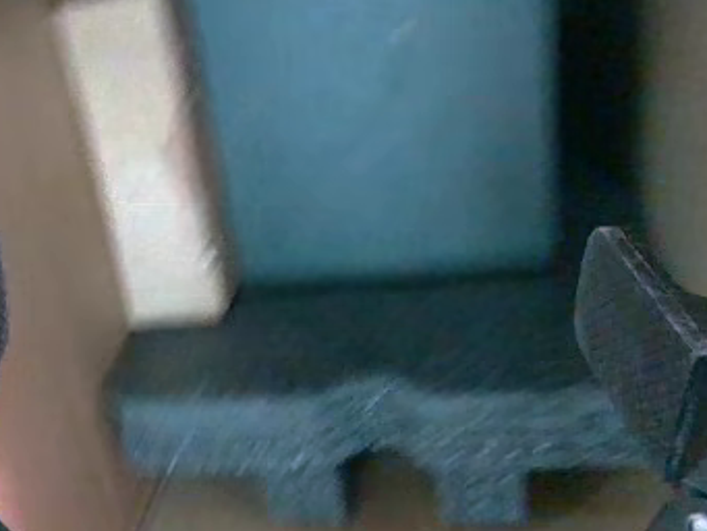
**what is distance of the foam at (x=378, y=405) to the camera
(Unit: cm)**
41.4

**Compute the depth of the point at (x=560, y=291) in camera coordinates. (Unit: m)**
0.464

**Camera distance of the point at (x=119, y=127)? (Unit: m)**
0.427

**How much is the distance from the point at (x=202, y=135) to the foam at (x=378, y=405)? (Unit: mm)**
160

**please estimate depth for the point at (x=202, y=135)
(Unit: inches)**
17.8

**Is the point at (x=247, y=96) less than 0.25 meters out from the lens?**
No

